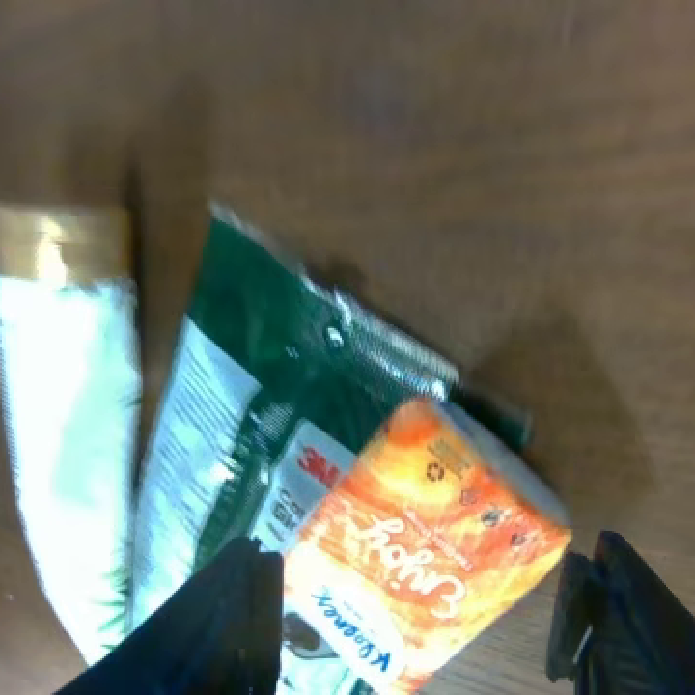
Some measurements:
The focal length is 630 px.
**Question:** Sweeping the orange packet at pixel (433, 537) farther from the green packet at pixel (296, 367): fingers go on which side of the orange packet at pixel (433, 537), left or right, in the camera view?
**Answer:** left

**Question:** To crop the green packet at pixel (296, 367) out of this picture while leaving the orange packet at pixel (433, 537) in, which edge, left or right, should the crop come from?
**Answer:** left

